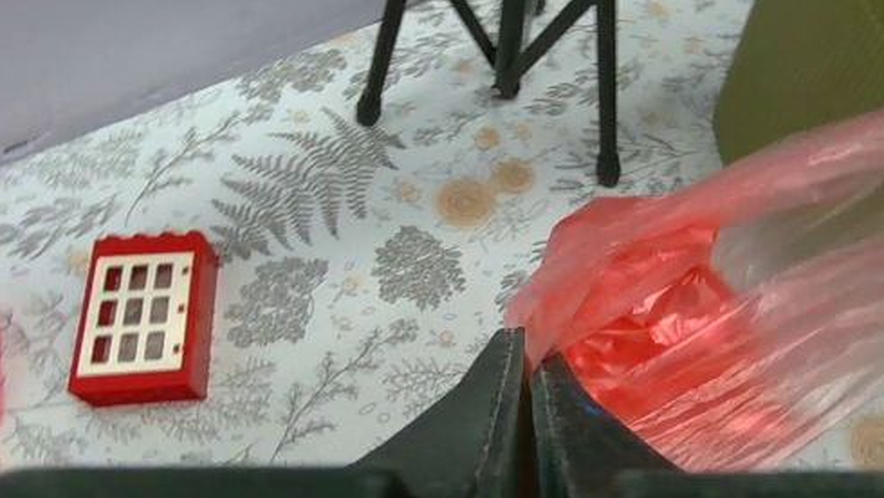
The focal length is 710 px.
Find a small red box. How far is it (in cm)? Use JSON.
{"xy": [152, 284], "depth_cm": 41.1}
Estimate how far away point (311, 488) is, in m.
0.04
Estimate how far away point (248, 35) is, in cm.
52.2
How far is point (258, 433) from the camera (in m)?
0.41
